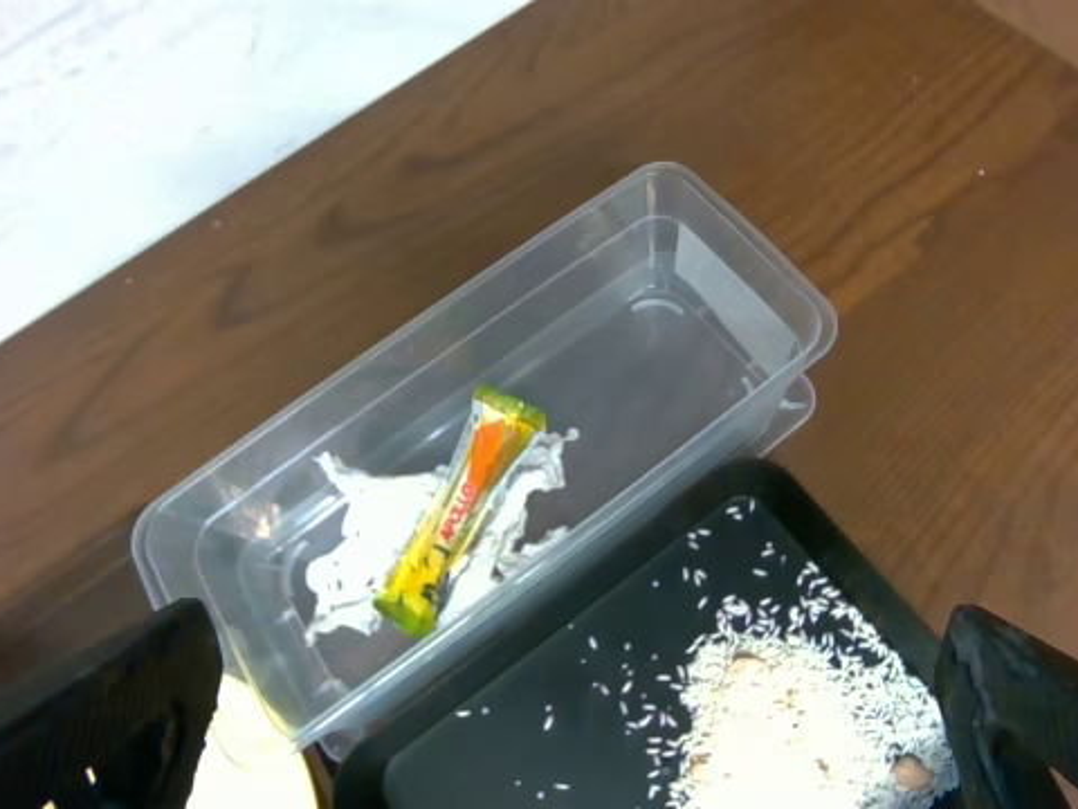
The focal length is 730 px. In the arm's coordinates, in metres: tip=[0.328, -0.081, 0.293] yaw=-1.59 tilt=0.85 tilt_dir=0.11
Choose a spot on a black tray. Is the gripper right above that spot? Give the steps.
Black tray: pixel (468, 742)
Where the gripper would land: (661, 710)
Error right in the picture ≈ -0.099 m
Error up in the picture ≈ -0.015 m
Picture right, in the arm's axes = (cos(yaw), sin(yaw)) = (cos(-1.59), sin(-1.59)) = (-0.019, -1.000)
Picture up, in the arm's axes = (-sin(yaw), cos(yaw)) = (1.000, -0.019)
Move = error right × picture right + error up × picture up = -0.099 × (-0.019, -1.000) + (-0.015) × (1.000, -0.019) = (-0.013, 0.099) m
Target = tip + move = (0.328, -0.081) + (-0.013, 0.099) = (0.315, 0.018) m
Distance to move = √((-0.013)² + 0.099²) = 0.100 m
Lined up (within 0.02 m)? 0.100 ≥ 0.02, so no
